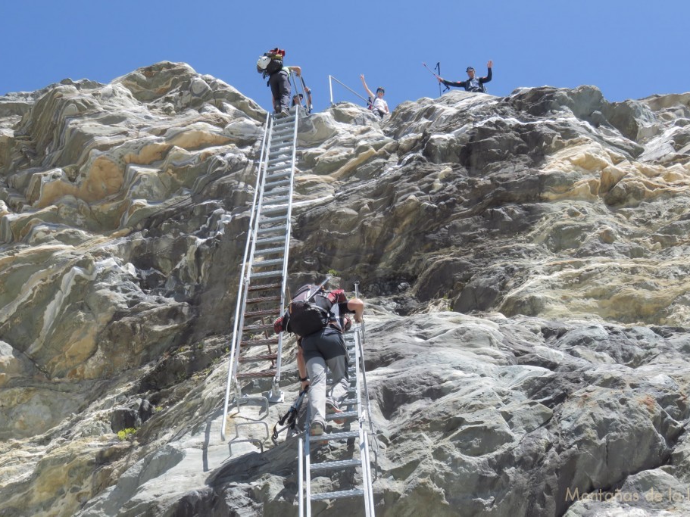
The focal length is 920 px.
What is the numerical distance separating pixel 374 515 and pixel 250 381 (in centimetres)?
372

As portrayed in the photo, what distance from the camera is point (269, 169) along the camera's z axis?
651 inches

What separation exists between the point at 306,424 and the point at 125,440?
171 inches

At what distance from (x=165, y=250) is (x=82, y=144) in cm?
416

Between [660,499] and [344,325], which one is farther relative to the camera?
[344,325]

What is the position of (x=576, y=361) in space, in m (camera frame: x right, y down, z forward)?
(2.22, 0.99, 8.88)

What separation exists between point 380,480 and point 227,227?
8.25 metres

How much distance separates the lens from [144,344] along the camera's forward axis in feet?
45.4

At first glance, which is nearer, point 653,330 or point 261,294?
point 653,330

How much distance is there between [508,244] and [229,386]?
4.86 m

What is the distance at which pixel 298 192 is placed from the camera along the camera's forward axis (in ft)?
52.5

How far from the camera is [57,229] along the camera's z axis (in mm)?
16337

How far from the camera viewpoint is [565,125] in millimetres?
14989

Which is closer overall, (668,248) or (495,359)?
(495,359)

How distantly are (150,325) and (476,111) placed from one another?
6695 millimetres

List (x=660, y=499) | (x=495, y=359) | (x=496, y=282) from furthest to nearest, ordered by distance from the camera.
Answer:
(x=496, y=282) → (x=495, y=359) → (x=660, y=499)

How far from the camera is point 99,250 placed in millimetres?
15237

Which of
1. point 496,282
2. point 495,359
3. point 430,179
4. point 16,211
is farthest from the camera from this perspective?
point 16,211

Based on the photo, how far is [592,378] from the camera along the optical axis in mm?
8050

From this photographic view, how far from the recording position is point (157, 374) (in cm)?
1308

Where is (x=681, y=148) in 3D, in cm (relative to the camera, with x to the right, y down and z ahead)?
(539, -176, 1479)

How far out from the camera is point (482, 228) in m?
13.3

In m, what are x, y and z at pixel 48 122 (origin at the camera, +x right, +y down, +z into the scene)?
(-6.40, -2.94, 19.88)
